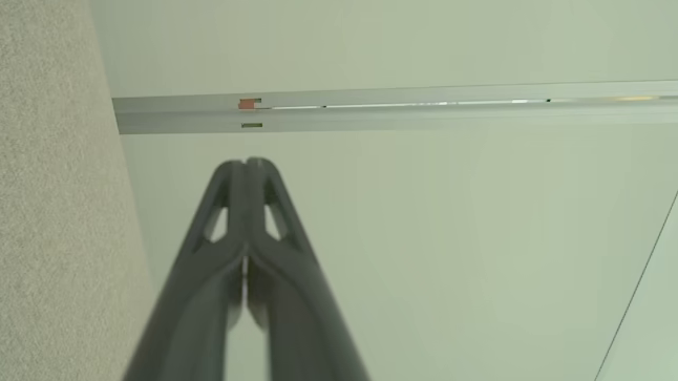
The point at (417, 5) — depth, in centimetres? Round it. 73
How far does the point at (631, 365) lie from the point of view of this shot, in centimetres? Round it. 120
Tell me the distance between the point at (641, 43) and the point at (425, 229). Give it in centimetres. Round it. 42
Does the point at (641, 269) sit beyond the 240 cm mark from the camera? No
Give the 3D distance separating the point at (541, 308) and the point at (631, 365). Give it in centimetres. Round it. 27
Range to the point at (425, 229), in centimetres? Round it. 96
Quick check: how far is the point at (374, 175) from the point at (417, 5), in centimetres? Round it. 29
